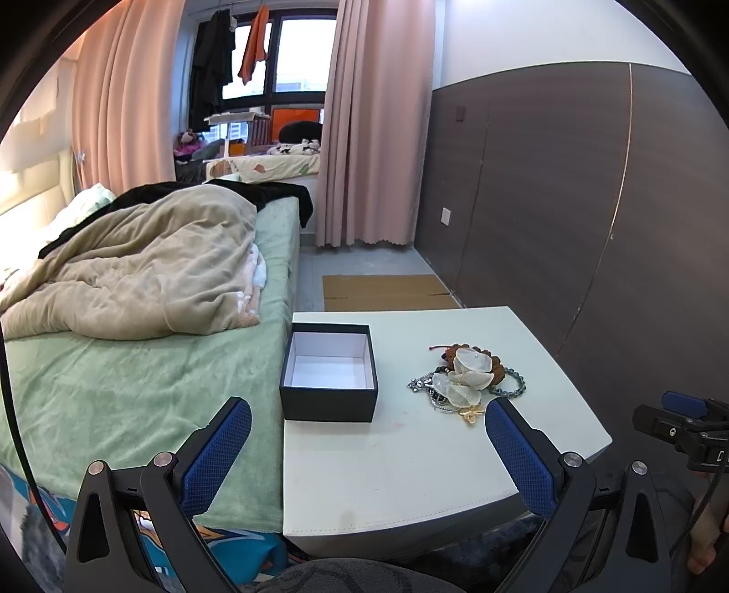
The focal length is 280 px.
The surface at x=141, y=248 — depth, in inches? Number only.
21.7

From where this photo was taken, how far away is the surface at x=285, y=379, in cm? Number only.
29.7

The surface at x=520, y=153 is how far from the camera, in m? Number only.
0.829

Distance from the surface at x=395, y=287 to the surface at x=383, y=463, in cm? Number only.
129.5

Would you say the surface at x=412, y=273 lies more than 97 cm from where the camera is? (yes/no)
yes

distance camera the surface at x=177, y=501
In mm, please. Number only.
46

